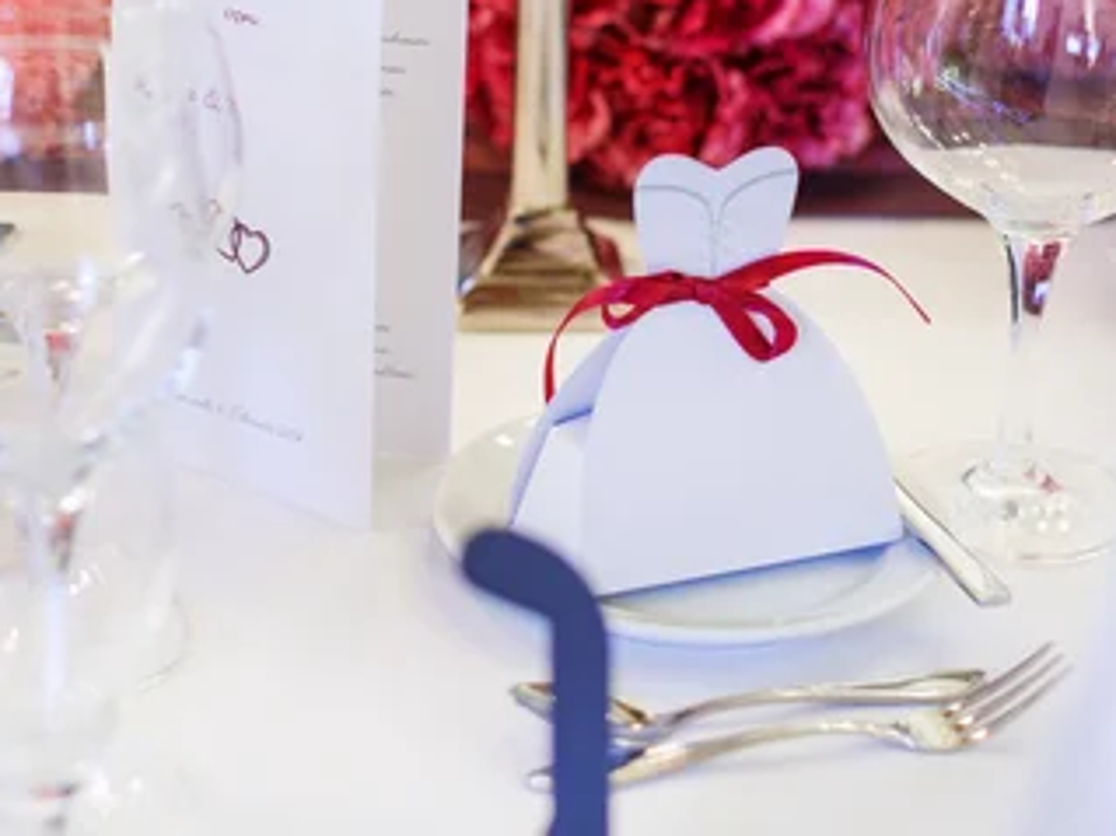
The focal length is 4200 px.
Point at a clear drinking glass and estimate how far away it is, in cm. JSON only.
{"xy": [82, 316], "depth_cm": 94.1}
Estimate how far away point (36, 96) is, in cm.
94.4
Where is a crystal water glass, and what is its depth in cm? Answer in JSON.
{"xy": [1040, 117], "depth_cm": 99.3}
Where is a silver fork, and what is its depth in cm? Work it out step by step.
Pixel: (900, 729)
Edge pixels: (530, 785), (1061, 680)
Apparent size = sqrt((1061 - 530)^2 + (785 - 680)^2) = 541 px
Physical size: about 11.8 cm
Depth = focal length * physical size / apparent size = 4200 * 11.8 / 541 = 91.6 cm
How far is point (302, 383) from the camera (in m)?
1.000
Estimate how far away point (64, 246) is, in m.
0.949
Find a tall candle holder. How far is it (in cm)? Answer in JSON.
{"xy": [540, 82], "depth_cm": 111.3}
